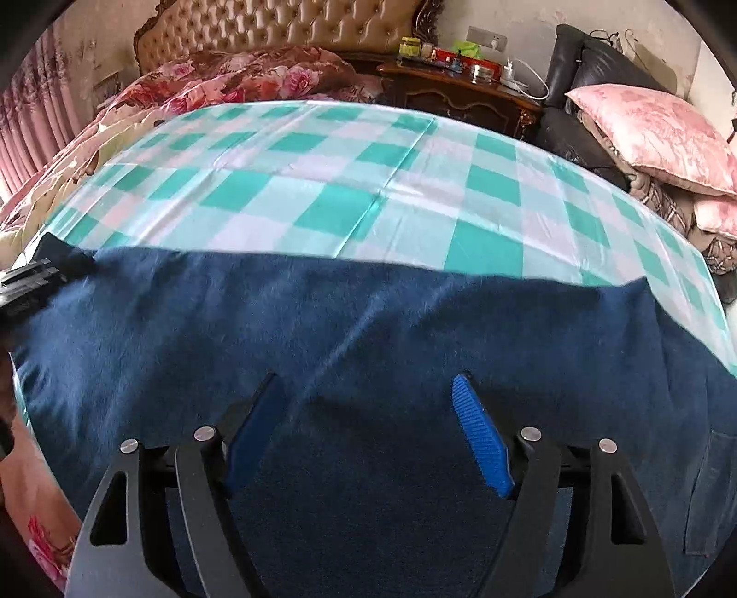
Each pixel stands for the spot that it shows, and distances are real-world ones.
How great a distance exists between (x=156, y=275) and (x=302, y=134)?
249 millimetres

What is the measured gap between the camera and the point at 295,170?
245mm

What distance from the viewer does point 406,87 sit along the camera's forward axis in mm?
734

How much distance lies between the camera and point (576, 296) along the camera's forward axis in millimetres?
148

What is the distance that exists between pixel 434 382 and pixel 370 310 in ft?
0.16

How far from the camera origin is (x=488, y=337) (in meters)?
0.13

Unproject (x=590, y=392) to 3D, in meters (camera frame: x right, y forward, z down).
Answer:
(0.120, 0.114, 0.048)

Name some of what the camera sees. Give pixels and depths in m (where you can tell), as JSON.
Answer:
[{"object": "checked sheet", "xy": [322, 193], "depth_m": 0.220}, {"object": "headboard", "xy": [285, 28]}, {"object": "pants", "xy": [369, 321], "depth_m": 0.138}]

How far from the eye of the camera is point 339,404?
0.384 feet

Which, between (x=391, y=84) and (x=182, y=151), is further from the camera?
(x=391, y=84)

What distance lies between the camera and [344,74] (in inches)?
30.36

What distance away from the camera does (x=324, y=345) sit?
0.433 ft

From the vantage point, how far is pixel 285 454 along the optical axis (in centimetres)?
10.5

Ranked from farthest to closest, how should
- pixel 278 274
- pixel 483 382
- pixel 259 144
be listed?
pixel 259 144
pixel 278 274
pixel 483 382

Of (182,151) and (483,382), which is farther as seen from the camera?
(182,151)

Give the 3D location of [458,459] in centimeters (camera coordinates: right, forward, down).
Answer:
(3.7, 10.3, 6.6)

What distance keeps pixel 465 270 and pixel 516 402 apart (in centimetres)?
9.2

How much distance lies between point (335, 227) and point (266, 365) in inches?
4.44
